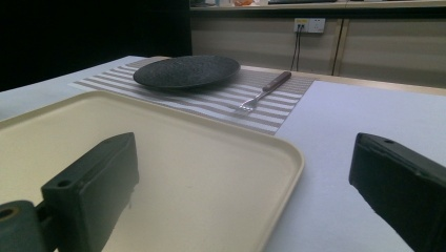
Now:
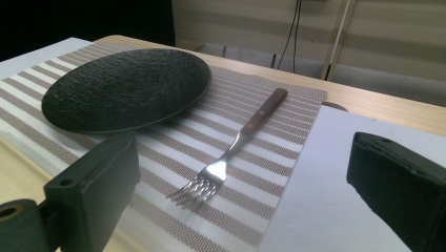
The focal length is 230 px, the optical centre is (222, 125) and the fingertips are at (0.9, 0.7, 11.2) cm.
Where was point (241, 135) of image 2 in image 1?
[263, 91]
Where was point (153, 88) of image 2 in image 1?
[201, 71]
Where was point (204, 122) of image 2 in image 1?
[238, 88]
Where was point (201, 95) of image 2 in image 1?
[234, 73]
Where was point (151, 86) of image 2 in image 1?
[200, 70]
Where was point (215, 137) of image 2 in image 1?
[246, 93]
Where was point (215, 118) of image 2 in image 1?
[244, 86]
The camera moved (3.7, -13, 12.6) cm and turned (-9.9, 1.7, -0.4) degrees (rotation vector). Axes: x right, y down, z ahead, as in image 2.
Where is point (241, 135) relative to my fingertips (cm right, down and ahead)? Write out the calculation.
Same point in image 1: (263, 91)
Lens distortion: small
With the camera's turn undone = (263, 91) rotated by (9.9, -1.7, 0.4) degrees = (258, 49)
Disparity in y = 49 - 135 = -86 px
Pixels from centre = 49 - 125 = -76 px
Depth = (focal length * move down - pixels from centre * move ahead) / disparity = (230 * (-13) - (-76) * 12.6) / (-86) = (-2990 - (-957.6)) / (-86) = -2032.4 / (-86) = 23.6 cm
Right of the camera = (x - centre x) * depth / focal length = (241 - 222) * 23.6 / 230 = 1.9 cm
Down from the camera = (y - centre y) * depth / focal length = (135 - 125) * 23.6 / 230 = 1.0 cm
Offset = (right, down, depth) - fingertips = (1.9, 1.0, 23.6) - (0.9, 0.7, 11.2) = (1.0, 0.3, 12.4) cm
Between the fingers? no
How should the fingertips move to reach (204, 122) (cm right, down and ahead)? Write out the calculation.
Same point in image 1: (238, 88)
Lens distortion: small
With the camera's turn undone = (238, 88) rotated by (9.9, -1.7, 0.4) degrees = (232, 46)
Disparity in y = 46 - 122 = -76 px
Pixels from centre = 46 - 125 = -79 px
Depth = (focal length * move down - pixels from centre * move ahead) / disparity = (230 * (-13) - (-79) * 12.6) / (-76) = (-2990 - (-995.4)) / (-76) = -1994.6 / (-76) = 26.2 cm
Right of the camera = (x - centre x) * depth / focal length = (204 - 222) * 26.2 / 230 = -2.1 cm
Down from the camera = (y - centre y) * depth / focal length = (122 - 125) * 26.2 / 230 = -0.3 cm
Offset = (right, down, depth) - fingertips = (-2.1, -0.3, 26.2) - (0.9, 0.7, 11.2) = (-3.0, -1.0, 15.0) cm
Between the fingers? no
